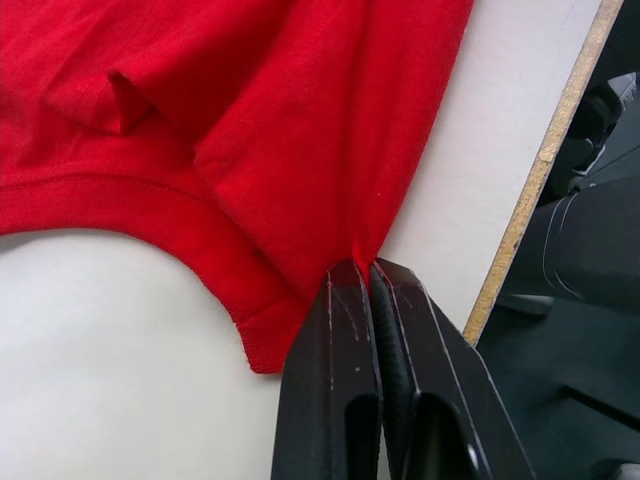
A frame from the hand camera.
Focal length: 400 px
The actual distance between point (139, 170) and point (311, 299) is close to 61 mm.
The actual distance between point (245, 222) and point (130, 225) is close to 35 mm.
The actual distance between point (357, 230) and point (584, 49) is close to 81 mm.
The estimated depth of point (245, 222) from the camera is 96 mm.
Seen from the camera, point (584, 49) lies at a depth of 106 mm.
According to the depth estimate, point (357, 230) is 96 mm from the camera.
